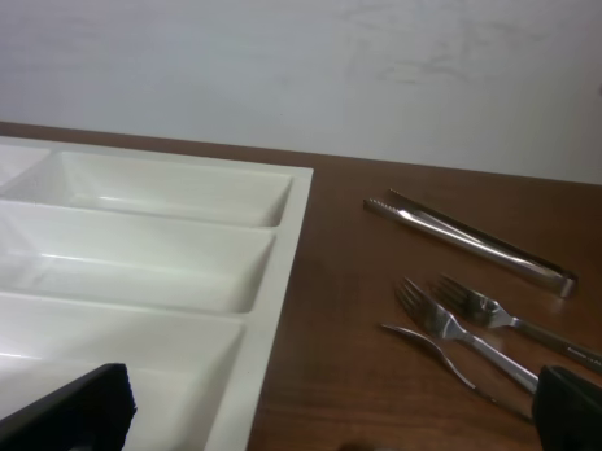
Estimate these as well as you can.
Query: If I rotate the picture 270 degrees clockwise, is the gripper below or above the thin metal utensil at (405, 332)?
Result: below
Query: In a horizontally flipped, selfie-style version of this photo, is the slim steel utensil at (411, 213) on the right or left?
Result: left
